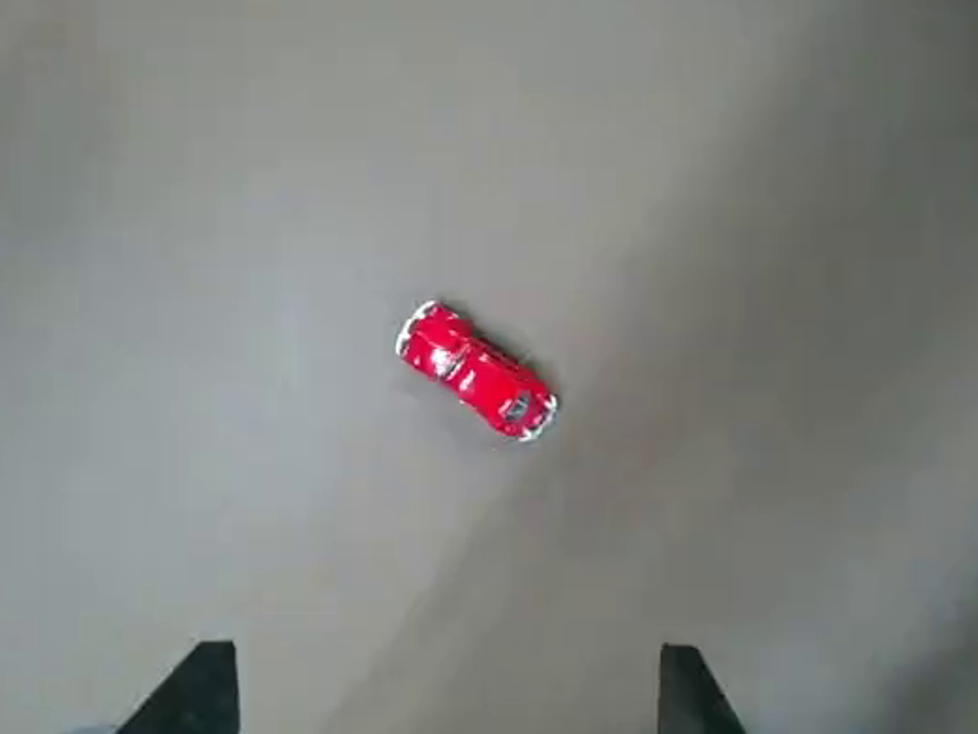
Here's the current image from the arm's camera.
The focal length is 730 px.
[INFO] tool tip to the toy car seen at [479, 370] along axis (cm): 32.3
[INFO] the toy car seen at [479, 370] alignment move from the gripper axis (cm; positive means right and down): -0.5, -4.2
